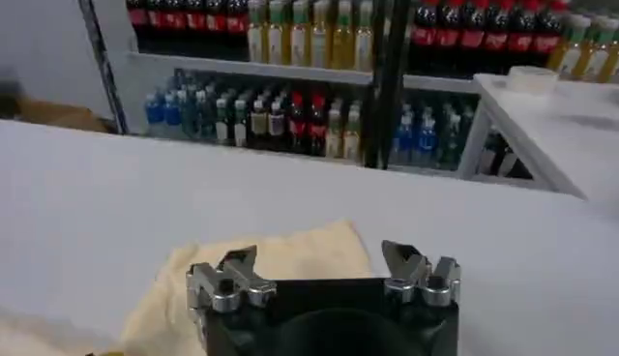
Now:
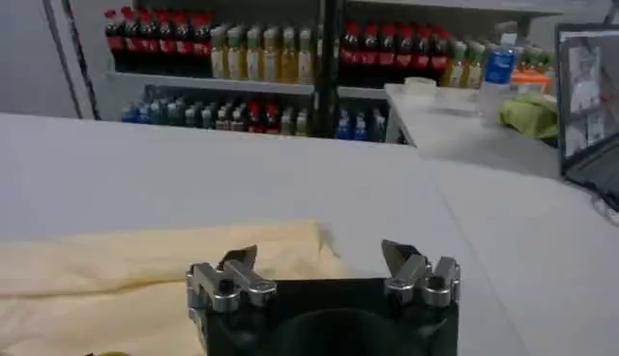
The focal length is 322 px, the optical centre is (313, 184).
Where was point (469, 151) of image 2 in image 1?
out of view
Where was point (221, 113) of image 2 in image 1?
[257, 104]
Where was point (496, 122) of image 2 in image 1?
out of view
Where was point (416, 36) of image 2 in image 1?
[516, 8]
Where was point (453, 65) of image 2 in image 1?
[565, 48]
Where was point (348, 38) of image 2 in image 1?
[423, 11]
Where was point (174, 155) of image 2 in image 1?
[176, 203]
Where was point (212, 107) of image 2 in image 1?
[247, 97]
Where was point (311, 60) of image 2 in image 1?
[372, 40]
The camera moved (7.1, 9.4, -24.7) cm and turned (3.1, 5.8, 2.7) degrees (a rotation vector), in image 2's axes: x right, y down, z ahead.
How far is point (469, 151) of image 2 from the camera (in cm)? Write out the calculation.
Match in image 1: out of view, so can't triangulate
Depth: about 65.3 cm
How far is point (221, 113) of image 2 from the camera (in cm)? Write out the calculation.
Match in image 1: (257, 104)
Lens distortion: small
Corrected for the turn = (257, 104) rotated by (-3.1, -5.8, -2.7) degrees = (220, 124)
Disparity in y = 124 - 113 = 11 px
Pixels from centre = 124 - 184 = -60 px
Depth = (focal length * move down - pixels from centre * move ahead) / disparity = (322 * 9.4 - (-60) * (-24.7)) / 11 = (3026.8 - 1482) / 11 = 1544.8 / 11 = 140.4 cm
